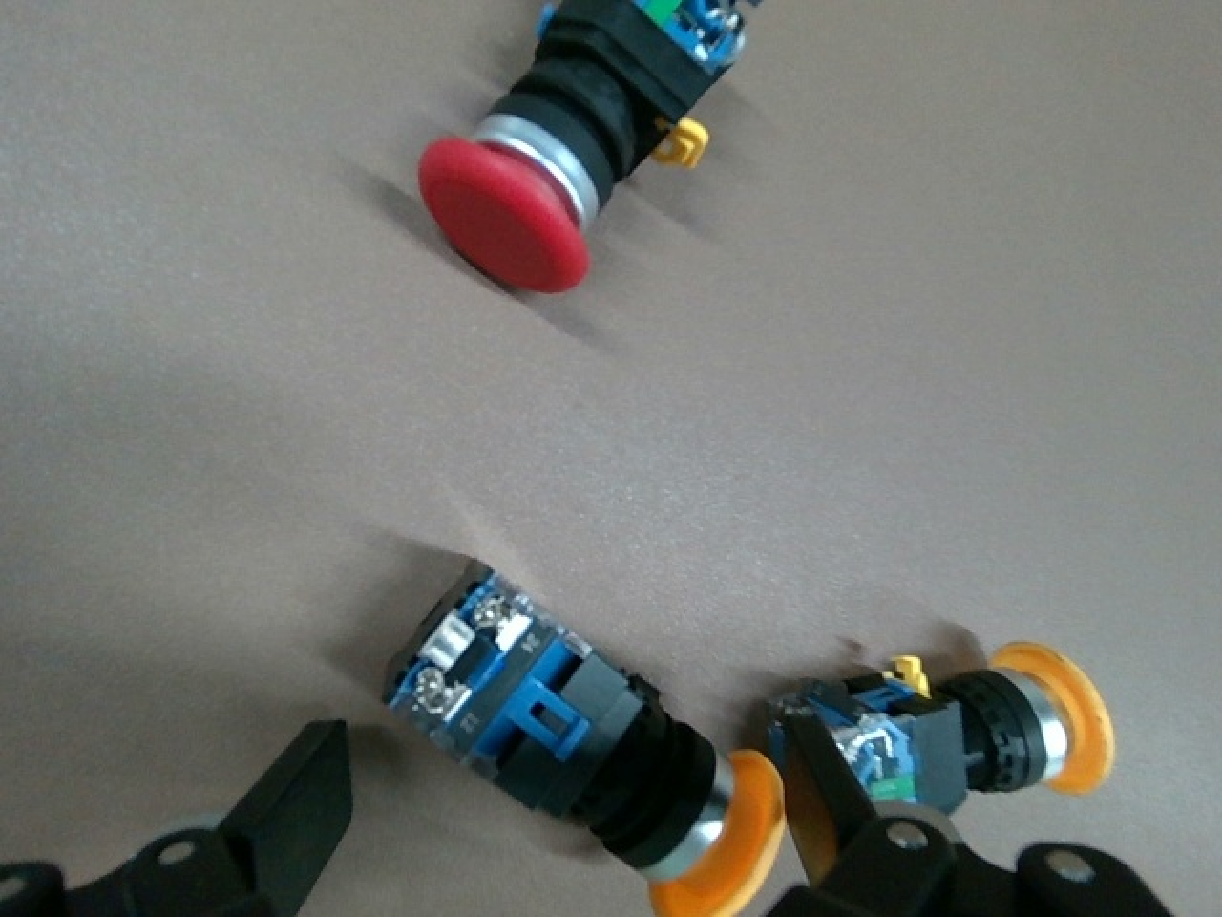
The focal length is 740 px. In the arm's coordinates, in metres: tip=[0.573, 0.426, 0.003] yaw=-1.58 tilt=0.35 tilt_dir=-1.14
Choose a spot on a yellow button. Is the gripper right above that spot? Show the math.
Yellow button: pixel (554, 723)
Going straight down, the gripper lands at: (566, 730)
Error right in the image: about -0.010 m
Error up in the image: about 0.012 m
Image right, in the arm's axes = (cos(yaw), sin(yaw)) = (cos(-1.58), sin(-1.58)) = (-0.009, -1.000)
Image up, in the arm's axes = (-sin(yaw), cos(yaw)) = (1.000, -0.009)
Move = error right * image right + error up * image up = -0.010 * (-0.009, -1.000) + 0.012 * (1.000, -0.009) = (0.012, 0.010) m
Target = tip + move = (0.573, 0.426) + (0.012, 0.010) = (0.585, 0.436) m
Distance to move = sqrt(0.012^2 + 0.010^2) = 0.016 m
Lined up (within 0.02 m)? 0.016 < 0.02, so yes
